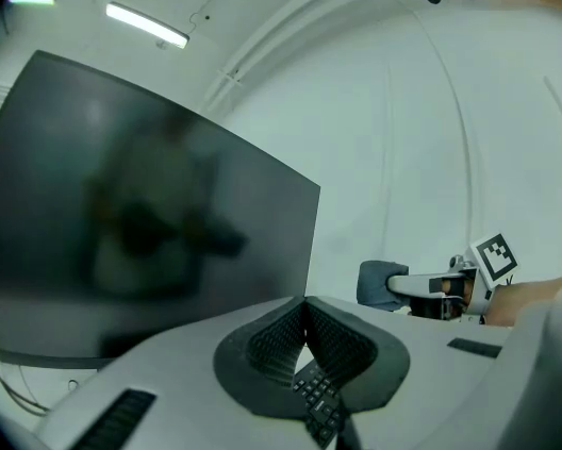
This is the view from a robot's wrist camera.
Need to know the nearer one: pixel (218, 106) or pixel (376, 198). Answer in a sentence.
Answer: Pixel (376, 198) is nearer.
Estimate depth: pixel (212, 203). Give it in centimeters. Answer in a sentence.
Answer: Pixel (212, 203) sits about 22.6 centimetres away.
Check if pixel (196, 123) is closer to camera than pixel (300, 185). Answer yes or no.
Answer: Yes
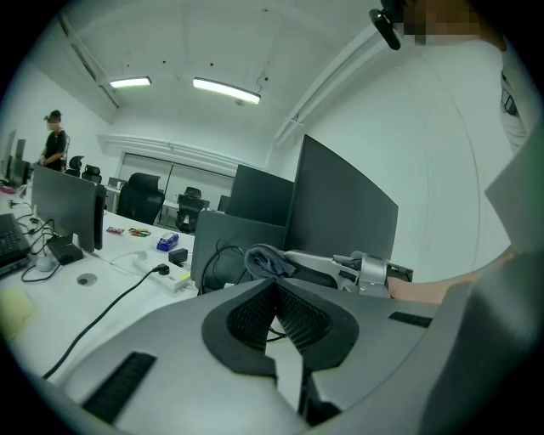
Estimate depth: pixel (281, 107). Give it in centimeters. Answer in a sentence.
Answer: Pixel (281, 107) sits about 222.8 centimetres away.
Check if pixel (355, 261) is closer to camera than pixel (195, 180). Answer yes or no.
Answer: Yes
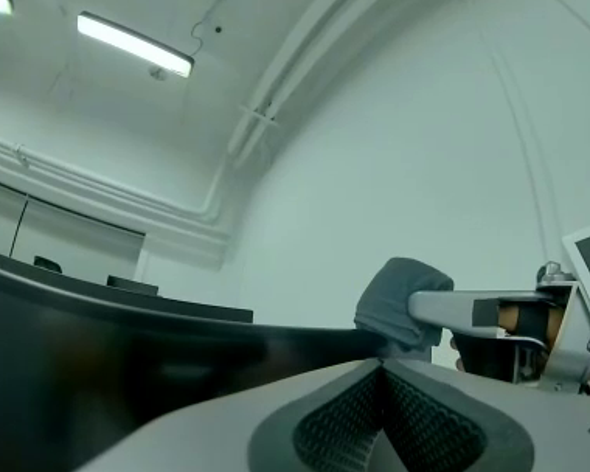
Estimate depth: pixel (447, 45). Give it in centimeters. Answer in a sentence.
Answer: Pixel (447, 45) sits about 69.9 centimetres away.
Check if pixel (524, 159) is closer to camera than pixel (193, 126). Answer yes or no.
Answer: Yes
